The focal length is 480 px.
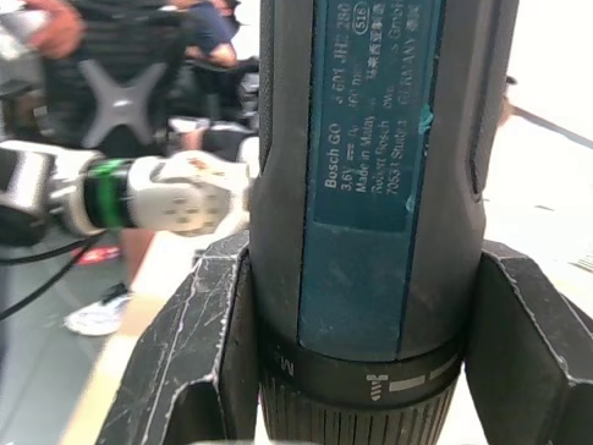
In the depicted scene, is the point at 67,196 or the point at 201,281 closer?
the point at 201,281

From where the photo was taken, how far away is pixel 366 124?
0.060 meters

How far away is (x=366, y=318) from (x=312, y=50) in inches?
1.49

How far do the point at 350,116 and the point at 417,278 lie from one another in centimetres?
2.5

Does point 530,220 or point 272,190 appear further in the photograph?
point 530,220

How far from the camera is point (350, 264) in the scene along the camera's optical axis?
0.067 m

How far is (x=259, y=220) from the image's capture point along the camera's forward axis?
2.86 inches

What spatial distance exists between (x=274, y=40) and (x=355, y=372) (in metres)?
0.049

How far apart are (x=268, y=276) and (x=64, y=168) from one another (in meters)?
0.350

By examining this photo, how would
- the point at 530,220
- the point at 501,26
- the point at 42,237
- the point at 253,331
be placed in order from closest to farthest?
the point at 501,26 → the point at 253,331 → the point at 42,237 → the point at 530,220

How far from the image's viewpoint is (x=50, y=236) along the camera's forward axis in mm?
371

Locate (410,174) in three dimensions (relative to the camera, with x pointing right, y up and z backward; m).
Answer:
(0.015, 0.006, -0.061)

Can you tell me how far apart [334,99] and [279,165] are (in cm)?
1.2

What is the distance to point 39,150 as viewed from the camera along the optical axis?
0.372 metres

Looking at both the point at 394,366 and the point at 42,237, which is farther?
the point at 42,237

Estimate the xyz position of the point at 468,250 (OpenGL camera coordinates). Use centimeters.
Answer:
(2.6, -0.4, -7.0)

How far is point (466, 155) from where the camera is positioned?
6.2 cm

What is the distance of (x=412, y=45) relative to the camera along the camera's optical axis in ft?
0.186

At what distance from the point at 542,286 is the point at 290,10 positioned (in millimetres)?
51

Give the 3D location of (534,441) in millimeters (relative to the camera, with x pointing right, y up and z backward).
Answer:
(30, -28, -61)

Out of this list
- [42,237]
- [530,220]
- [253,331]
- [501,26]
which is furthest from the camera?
[530,220]

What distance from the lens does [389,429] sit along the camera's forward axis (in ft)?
0.262

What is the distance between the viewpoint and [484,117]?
62 mm
